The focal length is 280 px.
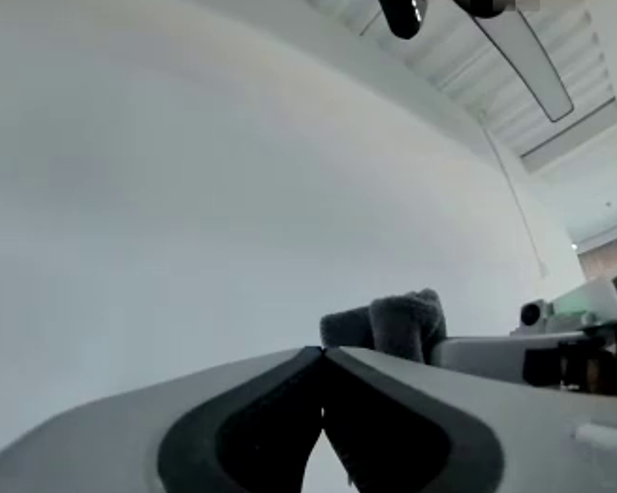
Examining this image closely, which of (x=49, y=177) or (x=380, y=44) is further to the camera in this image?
(x=380, y=44)

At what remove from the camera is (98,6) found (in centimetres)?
49.6

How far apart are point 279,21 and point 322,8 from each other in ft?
1.515

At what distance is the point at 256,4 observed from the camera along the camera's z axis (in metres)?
0.867

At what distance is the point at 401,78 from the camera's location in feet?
4.324

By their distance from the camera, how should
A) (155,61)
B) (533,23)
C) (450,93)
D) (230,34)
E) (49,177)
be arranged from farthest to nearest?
(450,93)
(533,23)
(230,34)
(155,61)
(49,177)

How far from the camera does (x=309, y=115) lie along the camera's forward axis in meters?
0.772

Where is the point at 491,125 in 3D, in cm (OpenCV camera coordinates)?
(150.2, -96.2, 193.8)

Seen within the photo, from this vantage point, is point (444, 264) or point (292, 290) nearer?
point (292, 290)

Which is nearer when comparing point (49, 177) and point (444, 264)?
point (49, 177)

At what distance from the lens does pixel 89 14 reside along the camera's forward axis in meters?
0.476

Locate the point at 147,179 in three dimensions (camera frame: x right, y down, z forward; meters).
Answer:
(-0.294, -0.117, 0.471)

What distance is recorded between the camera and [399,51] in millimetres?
1389

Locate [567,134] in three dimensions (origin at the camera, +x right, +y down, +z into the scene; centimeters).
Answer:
(234.1, -95.0, 189.5)

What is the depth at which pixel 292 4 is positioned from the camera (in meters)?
1.019

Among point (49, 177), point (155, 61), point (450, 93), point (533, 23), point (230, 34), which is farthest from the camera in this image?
point (450, 93)

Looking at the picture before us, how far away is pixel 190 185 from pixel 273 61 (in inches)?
21.67

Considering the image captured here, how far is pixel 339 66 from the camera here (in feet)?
3.243

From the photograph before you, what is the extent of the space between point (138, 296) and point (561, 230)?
136.45 inches

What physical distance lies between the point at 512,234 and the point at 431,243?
34.70 inches

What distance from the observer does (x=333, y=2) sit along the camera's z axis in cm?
112.5

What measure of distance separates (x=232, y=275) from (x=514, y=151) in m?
2.852

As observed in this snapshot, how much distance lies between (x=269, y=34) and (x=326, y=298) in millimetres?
889
